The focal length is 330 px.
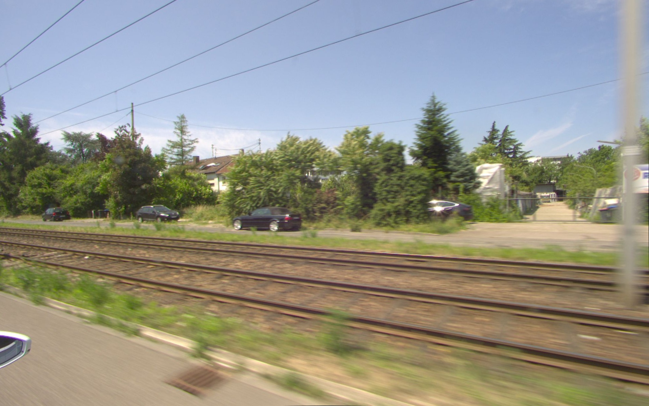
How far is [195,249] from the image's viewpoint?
1116 centimetres

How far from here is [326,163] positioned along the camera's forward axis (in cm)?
2075

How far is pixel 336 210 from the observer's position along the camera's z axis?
19.9 m

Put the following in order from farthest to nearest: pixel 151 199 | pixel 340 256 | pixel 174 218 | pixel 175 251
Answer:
pixel 151 199, pixel 174 218, pixel 175 251, pixel 340 256

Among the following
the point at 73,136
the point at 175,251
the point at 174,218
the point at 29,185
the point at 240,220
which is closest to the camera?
the point at 175,251

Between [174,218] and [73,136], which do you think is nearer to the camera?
[174,218]

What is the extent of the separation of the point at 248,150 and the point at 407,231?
1230cm

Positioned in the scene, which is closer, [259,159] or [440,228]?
[440,228]

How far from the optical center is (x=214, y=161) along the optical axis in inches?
2557

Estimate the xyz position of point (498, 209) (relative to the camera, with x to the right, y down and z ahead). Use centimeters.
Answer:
(1105, 5, 2115)

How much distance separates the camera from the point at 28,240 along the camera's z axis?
50.3 feet

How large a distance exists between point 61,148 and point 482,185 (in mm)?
84261

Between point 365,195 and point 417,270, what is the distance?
12.2 meters

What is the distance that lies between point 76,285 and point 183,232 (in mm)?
9939

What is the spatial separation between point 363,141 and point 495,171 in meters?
12.6

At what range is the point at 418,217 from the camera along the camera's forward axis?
57.1 ft

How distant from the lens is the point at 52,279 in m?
5.98

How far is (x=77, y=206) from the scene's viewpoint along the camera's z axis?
1487 inches

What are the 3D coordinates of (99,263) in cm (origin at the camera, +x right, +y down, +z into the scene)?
(-629, 145, 924)

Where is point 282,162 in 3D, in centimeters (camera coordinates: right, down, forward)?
(-288, -309, 2267)

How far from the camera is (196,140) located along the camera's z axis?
48394mm

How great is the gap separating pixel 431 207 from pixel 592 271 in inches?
430

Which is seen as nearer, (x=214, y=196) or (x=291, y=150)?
(x=291, y=150)
